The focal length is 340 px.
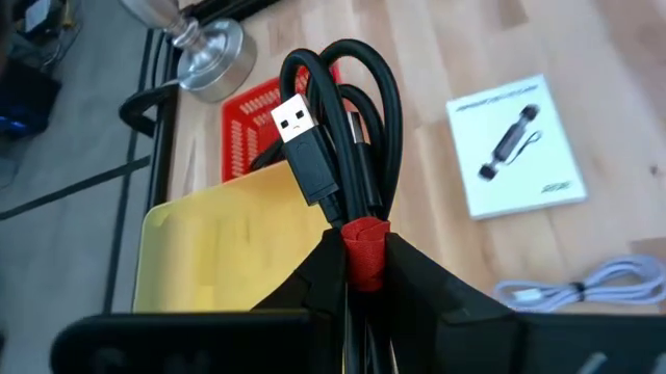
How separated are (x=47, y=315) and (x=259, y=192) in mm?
2294

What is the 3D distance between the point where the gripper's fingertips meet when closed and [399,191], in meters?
0.233

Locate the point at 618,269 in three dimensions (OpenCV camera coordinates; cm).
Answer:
(20.0, 5.6, 23.5)

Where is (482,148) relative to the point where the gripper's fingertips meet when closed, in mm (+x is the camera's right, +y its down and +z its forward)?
(119, -56, 185)

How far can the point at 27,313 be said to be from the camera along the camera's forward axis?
198.6cm

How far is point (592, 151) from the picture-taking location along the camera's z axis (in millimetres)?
274

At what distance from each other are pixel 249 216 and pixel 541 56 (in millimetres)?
350

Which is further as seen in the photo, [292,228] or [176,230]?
[176,230]

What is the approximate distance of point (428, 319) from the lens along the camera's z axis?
0.211 ft

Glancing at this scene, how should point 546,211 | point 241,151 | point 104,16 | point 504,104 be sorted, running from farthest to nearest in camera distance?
point 104,16 > point 241,151 > point 504,104 > point 546,211

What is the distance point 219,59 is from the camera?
1.571 feet

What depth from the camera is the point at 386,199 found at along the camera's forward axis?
0.108 meters

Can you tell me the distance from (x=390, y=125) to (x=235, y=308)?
13.04 inches

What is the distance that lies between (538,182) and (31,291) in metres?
2.762

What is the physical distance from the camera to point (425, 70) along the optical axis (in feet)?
1.208

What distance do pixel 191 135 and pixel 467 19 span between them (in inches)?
15.76

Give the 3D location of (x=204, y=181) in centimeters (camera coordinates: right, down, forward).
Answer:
(-17.9, -1.3, 46.1)

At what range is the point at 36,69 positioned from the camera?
273.8 cm

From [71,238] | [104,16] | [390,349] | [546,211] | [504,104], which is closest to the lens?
[390,349]

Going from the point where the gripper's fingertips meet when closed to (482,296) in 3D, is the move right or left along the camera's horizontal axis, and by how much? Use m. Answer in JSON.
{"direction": "right", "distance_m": 0.018}

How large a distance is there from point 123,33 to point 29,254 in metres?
1.783

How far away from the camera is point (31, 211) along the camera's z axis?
236.8cm

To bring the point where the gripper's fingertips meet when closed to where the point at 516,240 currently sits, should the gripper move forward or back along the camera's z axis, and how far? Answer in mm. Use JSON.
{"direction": "forward", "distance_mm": 167}

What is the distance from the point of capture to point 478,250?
0.287 metres

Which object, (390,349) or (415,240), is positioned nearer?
(390,349)

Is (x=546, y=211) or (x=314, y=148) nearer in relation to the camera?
(x=314, y=148)

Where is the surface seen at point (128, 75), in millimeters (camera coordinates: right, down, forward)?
(-1503, -839, 2428)
